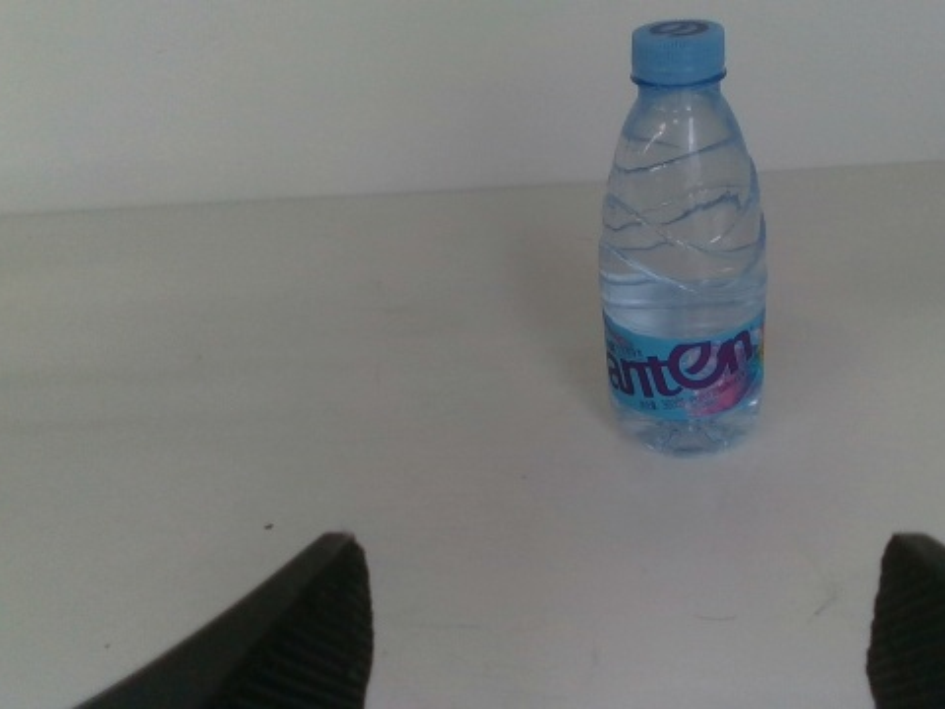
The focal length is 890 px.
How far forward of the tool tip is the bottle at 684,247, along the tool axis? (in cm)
20.7 centimetres ahead.

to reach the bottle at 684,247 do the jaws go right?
Yes.

